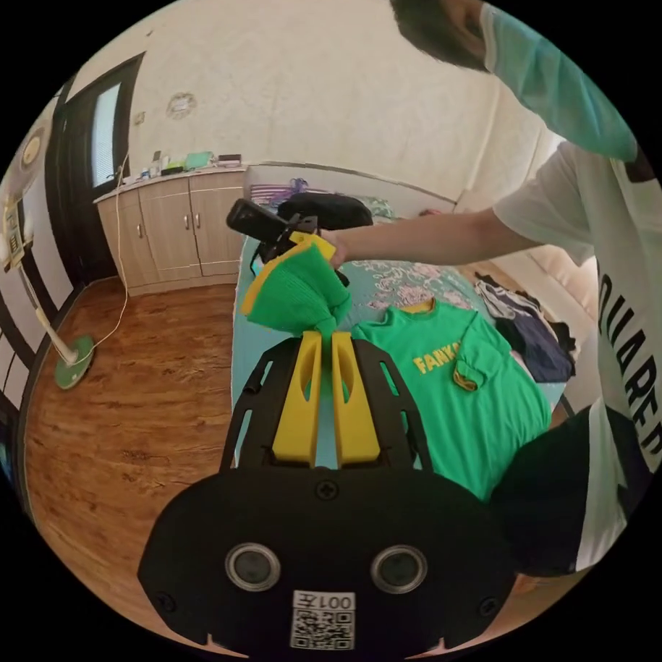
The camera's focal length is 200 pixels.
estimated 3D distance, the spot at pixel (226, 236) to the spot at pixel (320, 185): 85cm
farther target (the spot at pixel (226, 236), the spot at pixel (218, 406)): The spot at pixel (226, 236)
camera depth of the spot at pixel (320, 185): 142cm
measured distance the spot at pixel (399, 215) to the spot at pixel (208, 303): 187cm
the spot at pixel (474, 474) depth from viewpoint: 30cm
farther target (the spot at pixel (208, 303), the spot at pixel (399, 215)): The spot at pixel (399, 215)
